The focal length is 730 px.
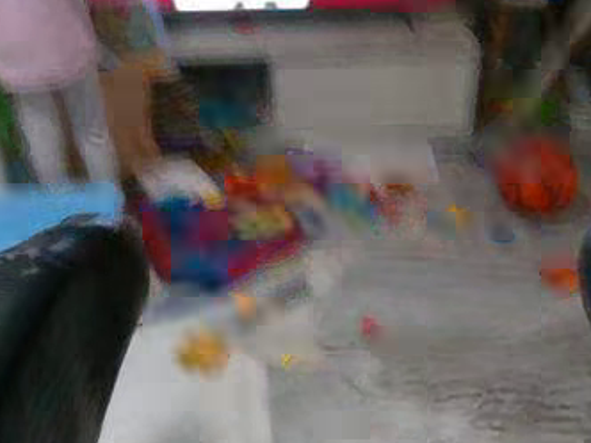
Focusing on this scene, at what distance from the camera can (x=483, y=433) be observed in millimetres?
1166

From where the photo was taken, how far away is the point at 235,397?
125.2 centimetres

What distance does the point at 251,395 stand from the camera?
1.25 m

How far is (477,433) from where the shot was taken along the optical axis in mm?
1167

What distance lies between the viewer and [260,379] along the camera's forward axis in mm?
1284

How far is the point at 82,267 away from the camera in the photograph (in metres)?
0.08
